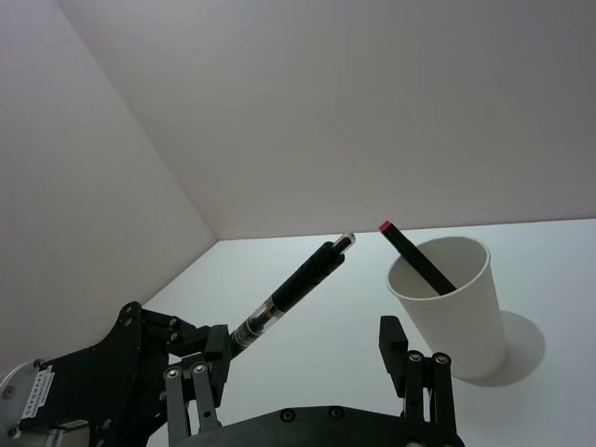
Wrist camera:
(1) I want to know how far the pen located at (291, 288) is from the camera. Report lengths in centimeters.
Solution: 17.4 cm
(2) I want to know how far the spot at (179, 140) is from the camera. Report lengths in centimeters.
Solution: 85.7 cm
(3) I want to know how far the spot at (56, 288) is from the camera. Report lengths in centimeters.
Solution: 77.1 cm
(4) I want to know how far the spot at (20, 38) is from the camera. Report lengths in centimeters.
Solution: 72.5 cm
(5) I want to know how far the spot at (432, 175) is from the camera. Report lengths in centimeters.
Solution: 52.3 cm
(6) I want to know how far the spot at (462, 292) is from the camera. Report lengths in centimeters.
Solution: 28.3 cm
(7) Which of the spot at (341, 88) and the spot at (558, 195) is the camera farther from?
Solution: The spot at (341, 88)
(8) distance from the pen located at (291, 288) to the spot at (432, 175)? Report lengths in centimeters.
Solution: 41.4 cm
